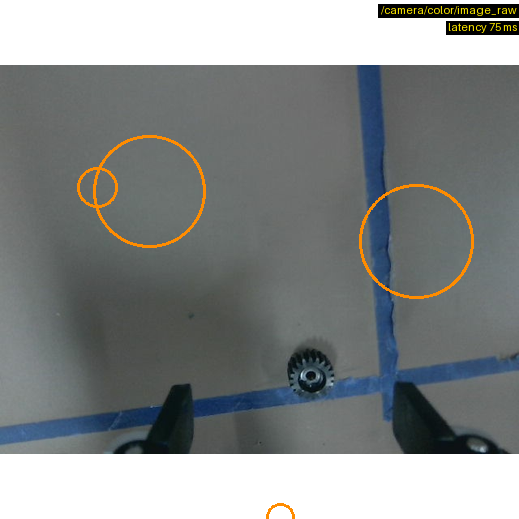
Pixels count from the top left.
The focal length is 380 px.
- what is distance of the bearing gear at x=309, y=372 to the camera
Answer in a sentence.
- It's roughly 18.1cm from the lens.
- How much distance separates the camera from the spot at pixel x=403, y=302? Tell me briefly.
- Around 18.1cm.
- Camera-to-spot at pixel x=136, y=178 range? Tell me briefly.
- Roughly 16.6cm.
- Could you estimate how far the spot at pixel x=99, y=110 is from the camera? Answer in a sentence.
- That's 16.0cm.
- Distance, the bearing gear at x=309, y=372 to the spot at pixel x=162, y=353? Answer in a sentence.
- I'd say 7.3cm.
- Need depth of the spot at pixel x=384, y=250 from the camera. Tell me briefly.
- Around 17.5cm.
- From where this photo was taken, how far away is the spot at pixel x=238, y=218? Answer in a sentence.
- It's about 17.1cm away.
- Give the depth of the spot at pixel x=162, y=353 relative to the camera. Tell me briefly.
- 18.3cm from the camera.
